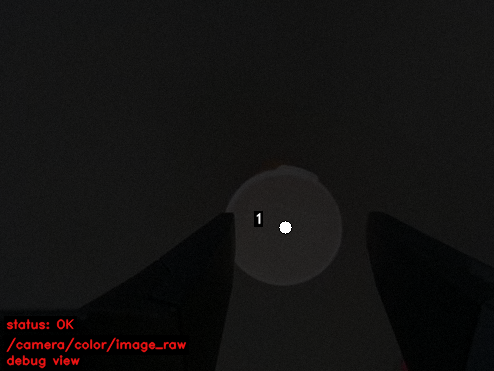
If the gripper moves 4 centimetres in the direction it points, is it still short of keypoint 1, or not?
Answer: Nope.
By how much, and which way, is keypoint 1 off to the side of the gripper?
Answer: My estimate is 0.7 centimetres left.
